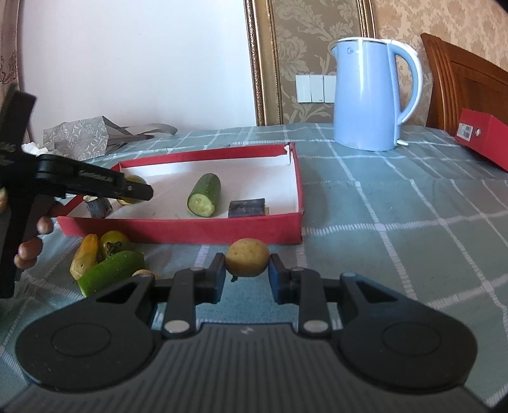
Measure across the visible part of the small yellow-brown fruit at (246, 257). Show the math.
Real span ≈ 2.3 cm
Opposite edges: (246, 238), (247, 277)
Span in the image = √((247 − 246)² + (277 − 238)²) = 39 px
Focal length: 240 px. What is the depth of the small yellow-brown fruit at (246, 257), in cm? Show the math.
Depth = focal length × real span / span in the image = 240 × 2.3 / 39 = 14.2 cm
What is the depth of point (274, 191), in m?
0.298
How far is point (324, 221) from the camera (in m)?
0.238
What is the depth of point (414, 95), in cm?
33.5
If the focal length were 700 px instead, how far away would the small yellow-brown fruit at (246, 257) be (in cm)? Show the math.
Depth = focal length × real span / span in the image = 700 × 2.3 / 39 = 41.3 cm
